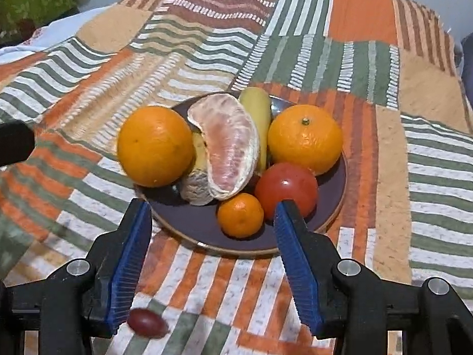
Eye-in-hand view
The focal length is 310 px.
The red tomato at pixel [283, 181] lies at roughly 22.3cm from the camera.
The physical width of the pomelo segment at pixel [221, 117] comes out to 4.1cm.
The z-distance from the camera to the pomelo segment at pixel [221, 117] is 25.6cm.
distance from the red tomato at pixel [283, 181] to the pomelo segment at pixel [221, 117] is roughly 7.3cm
